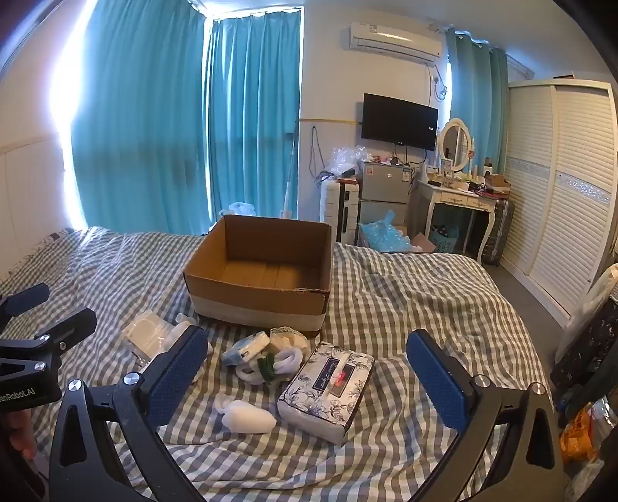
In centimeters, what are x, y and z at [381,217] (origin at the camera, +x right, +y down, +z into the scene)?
(58.9, -33.8, 184.7)

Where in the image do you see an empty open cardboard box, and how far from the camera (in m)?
(262,294), 0.316 m

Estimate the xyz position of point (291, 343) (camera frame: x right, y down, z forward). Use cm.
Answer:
(-2.3, 11.6, 31.8)

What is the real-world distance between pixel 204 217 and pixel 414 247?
1871mm

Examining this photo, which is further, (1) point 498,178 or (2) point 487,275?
(1) point 498,178

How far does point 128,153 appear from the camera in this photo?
40.23 inches

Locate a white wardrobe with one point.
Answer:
[564, 181]

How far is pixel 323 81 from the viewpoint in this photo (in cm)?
167.0

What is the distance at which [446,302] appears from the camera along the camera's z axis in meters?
0.383

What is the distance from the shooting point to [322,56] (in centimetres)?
155.1

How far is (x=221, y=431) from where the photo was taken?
21.4cm

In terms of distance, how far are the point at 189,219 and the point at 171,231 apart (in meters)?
0.288

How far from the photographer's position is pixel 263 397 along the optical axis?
0.281m

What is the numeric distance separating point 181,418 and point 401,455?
261 mm

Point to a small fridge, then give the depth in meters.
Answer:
(384, 193), 1.760 meters

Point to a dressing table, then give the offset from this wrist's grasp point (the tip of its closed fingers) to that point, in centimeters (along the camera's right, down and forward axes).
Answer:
(459, 200), offset (125.8, -52.7, 153.1)

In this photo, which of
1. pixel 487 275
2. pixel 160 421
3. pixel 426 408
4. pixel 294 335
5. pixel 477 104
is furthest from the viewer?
pixel 477 104

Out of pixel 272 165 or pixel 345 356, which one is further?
pixel 272 165

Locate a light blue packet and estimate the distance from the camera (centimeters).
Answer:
(245, 347), 28.4 centimeters

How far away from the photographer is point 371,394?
27.5cm

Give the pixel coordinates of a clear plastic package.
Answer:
[148,334]

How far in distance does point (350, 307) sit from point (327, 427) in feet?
0.763

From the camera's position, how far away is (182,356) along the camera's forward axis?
0.259 feet
